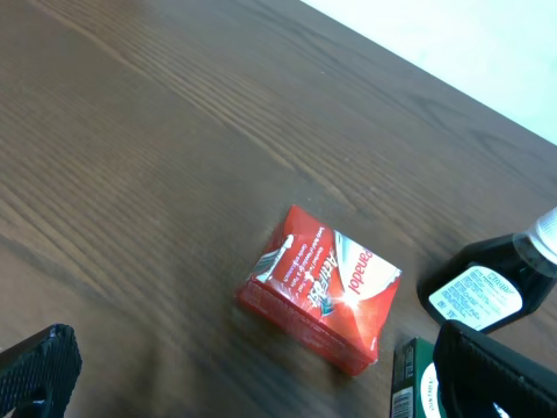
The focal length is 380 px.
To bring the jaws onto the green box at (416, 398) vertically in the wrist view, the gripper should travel 10.9 centimeters down.
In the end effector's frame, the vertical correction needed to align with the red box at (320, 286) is 6.4 centimeters down.
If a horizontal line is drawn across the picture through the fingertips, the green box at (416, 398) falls below it.
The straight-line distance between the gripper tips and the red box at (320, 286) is 13.2 centimeters.
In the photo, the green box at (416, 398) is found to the right of the gripper.
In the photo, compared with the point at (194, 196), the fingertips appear lower.
